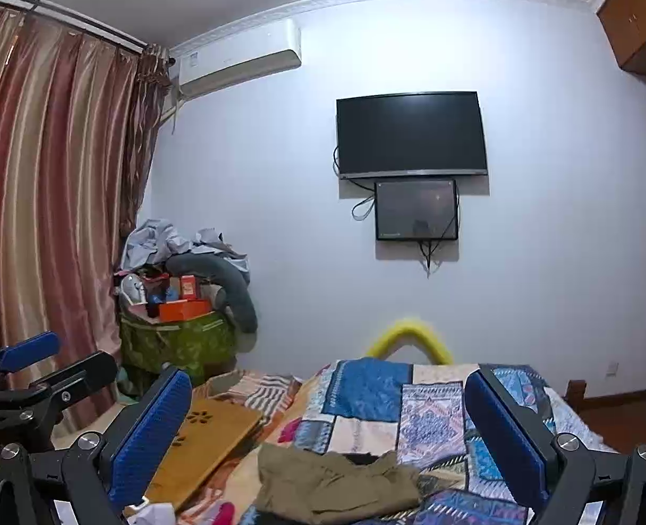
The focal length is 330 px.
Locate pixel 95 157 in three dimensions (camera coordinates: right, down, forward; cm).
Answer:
(-136.3, -65.5, 154.5)

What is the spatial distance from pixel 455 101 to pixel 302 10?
117.2 centimetres

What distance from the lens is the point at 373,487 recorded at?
1.509ft

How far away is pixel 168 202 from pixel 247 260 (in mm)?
767

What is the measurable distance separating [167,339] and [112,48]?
76.48 inches

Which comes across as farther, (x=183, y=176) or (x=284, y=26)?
(x=183, y=176)

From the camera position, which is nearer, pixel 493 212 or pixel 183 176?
pixel 493 212

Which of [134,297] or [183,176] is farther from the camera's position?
[183,176]

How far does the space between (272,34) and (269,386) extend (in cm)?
188.0

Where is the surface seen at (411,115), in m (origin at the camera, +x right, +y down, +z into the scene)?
(0.436, -0.736, 1.464)

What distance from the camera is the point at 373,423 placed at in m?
0.74

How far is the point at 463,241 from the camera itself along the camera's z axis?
1497 millimetres

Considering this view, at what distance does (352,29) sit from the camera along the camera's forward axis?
1577mm

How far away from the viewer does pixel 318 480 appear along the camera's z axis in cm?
51.2

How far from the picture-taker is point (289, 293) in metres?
1.79

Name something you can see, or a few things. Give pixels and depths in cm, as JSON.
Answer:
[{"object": "patchwork quilt", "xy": [430, 408], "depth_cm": 75.6}, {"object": "wooden board", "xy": [214, 434], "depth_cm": 74.6}]

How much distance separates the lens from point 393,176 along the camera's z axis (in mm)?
1527

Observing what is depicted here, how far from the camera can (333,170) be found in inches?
66.23
